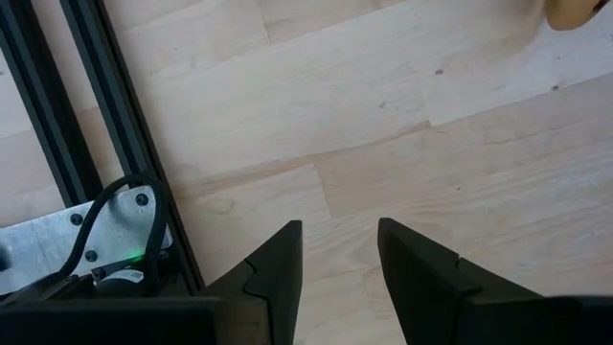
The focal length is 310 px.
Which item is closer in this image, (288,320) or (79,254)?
(288,320)

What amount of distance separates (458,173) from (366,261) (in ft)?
0.326

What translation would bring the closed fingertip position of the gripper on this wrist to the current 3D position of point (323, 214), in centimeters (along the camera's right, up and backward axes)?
(0.1, -1.2, -14.0)

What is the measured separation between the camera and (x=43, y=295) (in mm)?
131

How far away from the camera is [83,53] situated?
0.232 metres

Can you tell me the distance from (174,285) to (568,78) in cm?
31.3

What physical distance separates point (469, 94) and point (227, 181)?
198mm

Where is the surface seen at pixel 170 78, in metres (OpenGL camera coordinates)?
(-0.110, 0.077, -0.244)

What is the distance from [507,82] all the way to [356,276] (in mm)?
187

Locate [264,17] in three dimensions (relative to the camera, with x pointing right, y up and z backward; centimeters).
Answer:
(-3.3, 11.9, -23.2)

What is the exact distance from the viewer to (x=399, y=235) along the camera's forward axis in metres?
0.089

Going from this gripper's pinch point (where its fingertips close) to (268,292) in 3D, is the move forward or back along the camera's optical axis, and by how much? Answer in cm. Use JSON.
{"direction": "back", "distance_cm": 4.9}

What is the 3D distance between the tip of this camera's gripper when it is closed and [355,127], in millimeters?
143

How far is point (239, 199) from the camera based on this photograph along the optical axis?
0.253 metres

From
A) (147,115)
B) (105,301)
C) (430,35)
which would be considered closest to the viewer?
(105,301)

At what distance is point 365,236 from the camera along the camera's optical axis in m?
0.250

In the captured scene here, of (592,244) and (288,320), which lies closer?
(288,320)

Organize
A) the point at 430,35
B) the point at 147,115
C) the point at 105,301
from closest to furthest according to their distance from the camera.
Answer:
the point at 105,301, the point at 430,35, the point at 147,115

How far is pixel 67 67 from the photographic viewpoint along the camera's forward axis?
0.250 meters

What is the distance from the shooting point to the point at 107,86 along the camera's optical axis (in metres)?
0.238

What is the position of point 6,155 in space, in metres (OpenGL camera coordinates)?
(-0.254, 0.017, -0.258)

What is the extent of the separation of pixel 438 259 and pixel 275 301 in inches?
1.54

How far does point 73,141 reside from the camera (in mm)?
250

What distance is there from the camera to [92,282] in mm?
168

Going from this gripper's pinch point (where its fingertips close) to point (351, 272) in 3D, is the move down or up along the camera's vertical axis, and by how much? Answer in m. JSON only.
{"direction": "down", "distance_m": 0.061}

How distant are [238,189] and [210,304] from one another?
22.2cm
